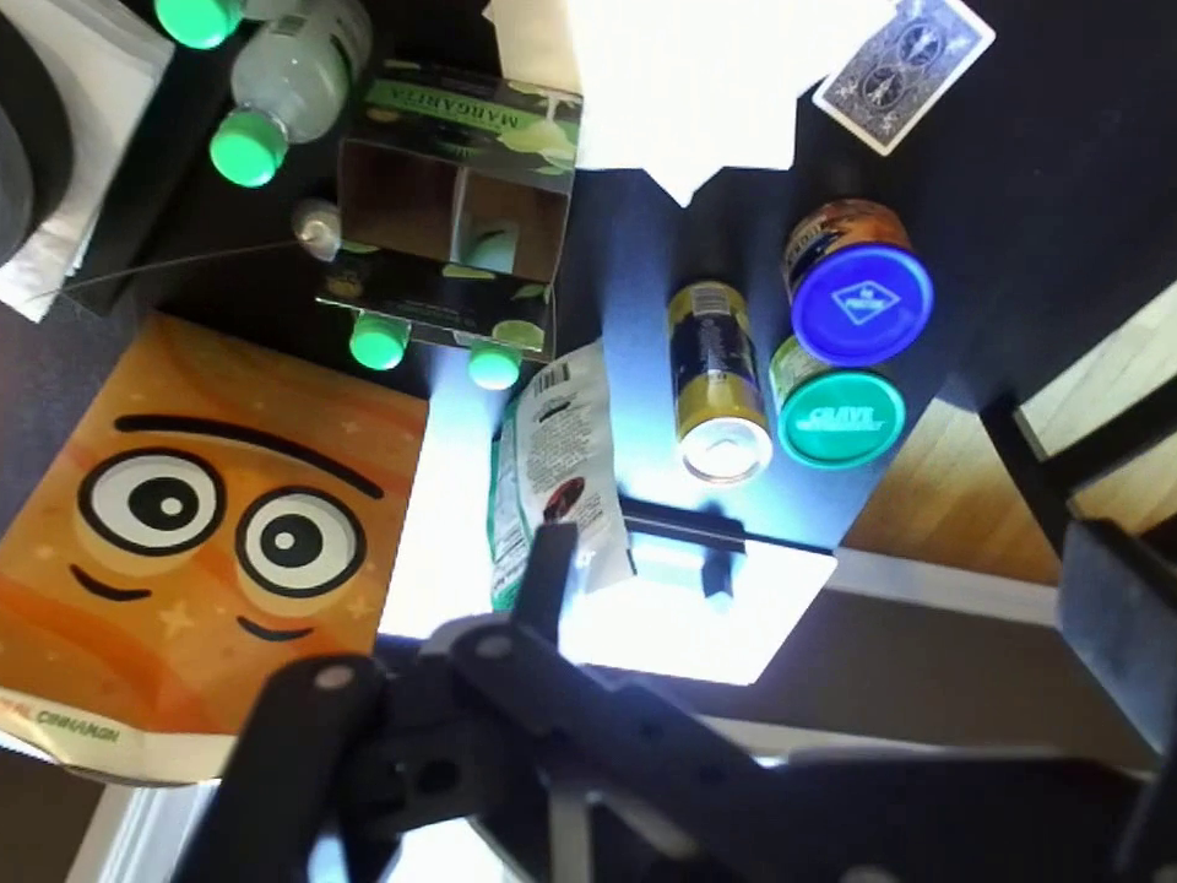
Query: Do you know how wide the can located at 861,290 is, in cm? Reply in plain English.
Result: The physical width of the can located at 861,290 comes out to 7.9 cm.
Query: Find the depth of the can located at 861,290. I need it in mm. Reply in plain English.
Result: In camera coordinates, the can located at 861,290 has a depth of 553 mm.
